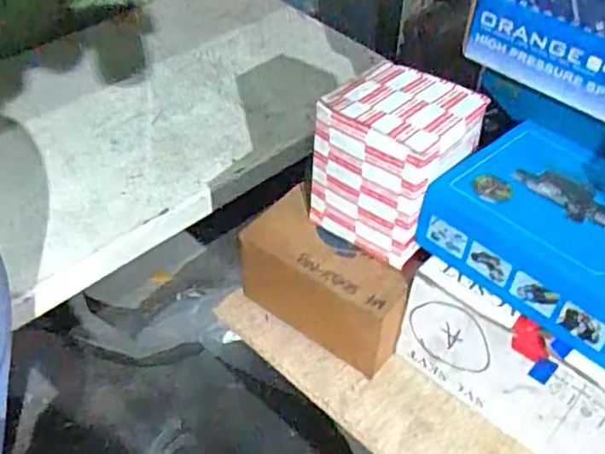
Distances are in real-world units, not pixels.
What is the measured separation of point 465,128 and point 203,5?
27.61 inches

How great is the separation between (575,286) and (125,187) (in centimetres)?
50.1

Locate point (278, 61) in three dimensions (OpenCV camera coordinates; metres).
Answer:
(-0.033, -0.230, 0.892)

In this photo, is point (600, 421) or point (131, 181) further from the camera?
point (131, 181)

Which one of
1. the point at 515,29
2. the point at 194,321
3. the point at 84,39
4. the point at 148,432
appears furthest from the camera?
the point at 84,39

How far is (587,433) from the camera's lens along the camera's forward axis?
0.400 m

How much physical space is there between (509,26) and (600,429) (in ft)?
0.894

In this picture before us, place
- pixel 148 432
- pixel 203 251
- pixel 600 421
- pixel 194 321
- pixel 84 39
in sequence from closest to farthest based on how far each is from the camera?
pixel 600 421, pixel 148 432, pixel 194 321, pixel 203 251, pixel 84 39

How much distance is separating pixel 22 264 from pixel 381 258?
378mm

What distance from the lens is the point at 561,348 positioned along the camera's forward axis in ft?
1.297

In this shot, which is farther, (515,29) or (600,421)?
(515,29)

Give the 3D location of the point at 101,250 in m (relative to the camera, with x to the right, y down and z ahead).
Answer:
(-0.207, 0.024, 0.666)

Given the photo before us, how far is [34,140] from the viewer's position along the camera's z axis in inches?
30.62

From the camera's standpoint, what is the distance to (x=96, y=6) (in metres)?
0.947

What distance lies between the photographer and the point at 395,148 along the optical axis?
0.405 metres

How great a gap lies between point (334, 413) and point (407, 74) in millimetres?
251

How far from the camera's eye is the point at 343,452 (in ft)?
2.151

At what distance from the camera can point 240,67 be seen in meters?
0.880

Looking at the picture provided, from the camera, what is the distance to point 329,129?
431mm

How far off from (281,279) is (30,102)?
1.691 ft

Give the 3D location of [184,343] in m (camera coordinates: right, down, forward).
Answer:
(-0.136, 0.134, 0.742)

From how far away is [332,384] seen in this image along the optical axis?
0.485 meters

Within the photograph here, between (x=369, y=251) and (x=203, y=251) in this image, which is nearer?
(x=369, y=251)
